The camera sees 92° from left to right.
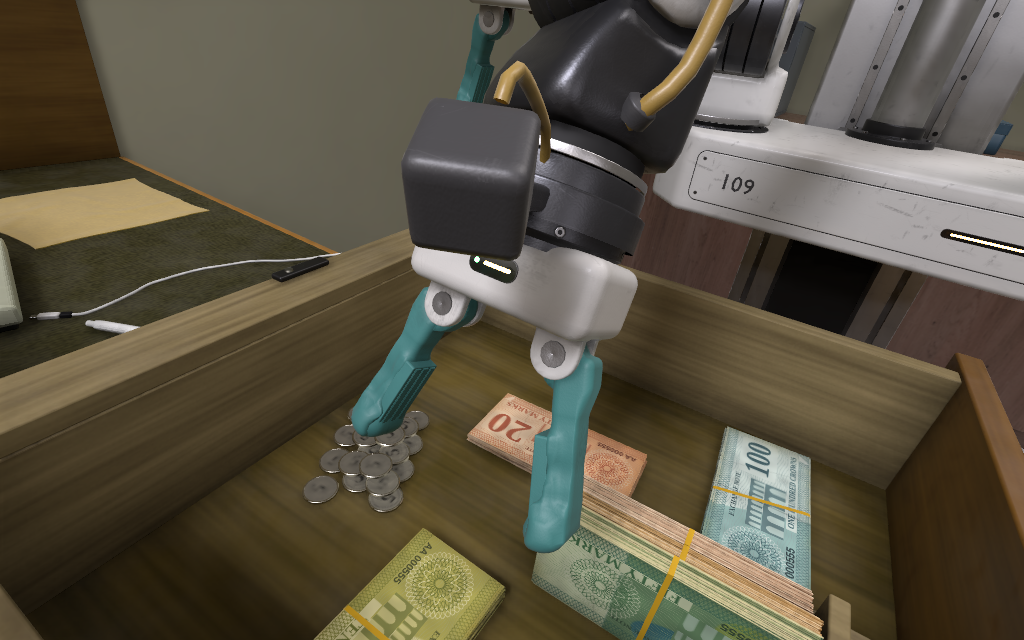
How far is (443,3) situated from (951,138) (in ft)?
4.616

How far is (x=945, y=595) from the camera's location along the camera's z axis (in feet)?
0.894

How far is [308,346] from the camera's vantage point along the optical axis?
37.0 cm

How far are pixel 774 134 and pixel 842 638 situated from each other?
1.563 feet

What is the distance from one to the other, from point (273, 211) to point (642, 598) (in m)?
1.322

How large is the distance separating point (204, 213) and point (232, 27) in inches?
21.92

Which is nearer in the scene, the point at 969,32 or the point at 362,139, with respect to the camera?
the point at 969,32

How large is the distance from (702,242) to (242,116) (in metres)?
1.635

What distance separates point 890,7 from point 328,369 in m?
0.723

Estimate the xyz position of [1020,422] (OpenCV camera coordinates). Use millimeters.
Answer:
(1680, 339, 1641)

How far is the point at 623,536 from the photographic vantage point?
0.853 ft

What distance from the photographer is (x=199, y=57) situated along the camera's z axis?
1.035 m

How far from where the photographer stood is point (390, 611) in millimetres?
271

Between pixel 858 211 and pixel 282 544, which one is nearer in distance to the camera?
pixel 282 544

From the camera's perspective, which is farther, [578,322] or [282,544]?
[282,544]

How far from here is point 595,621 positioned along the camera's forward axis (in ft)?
0.950

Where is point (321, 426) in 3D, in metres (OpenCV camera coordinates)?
(-0.154, 0.086, 0.402)

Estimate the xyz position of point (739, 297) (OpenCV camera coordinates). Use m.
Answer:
(0.358, -0.035, 0.782)

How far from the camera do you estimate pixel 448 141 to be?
0.091 m

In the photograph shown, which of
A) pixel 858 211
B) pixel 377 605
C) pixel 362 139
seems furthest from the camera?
pixel 362 139

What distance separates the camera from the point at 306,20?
1.192m

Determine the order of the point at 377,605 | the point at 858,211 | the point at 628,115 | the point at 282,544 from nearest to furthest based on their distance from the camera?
the point at 628,115
the point at 377,605
the point at 282,544
the point at 858,211

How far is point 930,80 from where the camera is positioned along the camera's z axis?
52.6 centimetres
